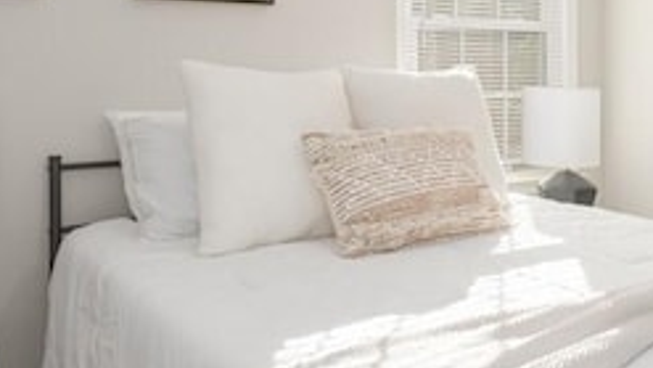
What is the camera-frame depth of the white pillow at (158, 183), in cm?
243.4
